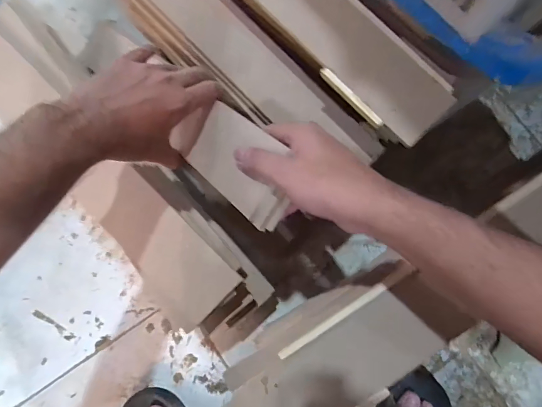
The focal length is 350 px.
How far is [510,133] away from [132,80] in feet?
1.82

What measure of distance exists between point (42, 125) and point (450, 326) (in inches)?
14.14

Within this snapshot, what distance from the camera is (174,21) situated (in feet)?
1.33

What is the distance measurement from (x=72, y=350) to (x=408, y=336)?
471 millimetres

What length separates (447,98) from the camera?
323mm

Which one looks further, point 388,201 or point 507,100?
point 507,100

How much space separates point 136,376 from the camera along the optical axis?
0.51 m

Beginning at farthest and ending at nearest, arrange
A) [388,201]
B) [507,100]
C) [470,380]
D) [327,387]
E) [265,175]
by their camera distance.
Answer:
1. [507,100]
2. [470,380]
3. [327,387]
4. [265,175]
5. [388,201]

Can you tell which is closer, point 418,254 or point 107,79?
point 418,254

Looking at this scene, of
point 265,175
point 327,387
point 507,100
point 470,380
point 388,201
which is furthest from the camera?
point 507,100

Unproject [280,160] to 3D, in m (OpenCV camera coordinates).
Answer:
(0.007, -0.032, 0.263)

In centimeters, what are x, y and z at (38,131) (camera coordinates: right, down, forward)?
(-15.7, -4.9, 24.1)

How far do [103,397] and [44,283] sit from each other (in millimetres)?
189

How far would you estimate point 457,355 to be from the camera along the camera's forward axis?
0.50 metres

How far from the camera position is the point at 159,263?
372mm

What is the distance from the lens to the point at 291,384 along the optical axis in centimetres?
29.9

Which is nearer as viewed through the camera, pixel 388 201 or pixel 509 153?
pixel 388 201

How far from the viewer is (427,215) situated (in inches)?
8.52

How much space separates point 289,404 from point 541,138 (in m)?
0.55

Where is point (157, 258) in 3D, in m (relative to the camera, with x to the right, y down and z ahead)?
(-0.119, 0.058, 0.372)

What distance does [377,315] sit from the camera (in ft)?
1.00

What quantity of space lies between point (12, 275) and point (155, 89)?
1.375ft

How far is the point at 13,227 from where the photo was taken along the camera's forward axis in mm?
224
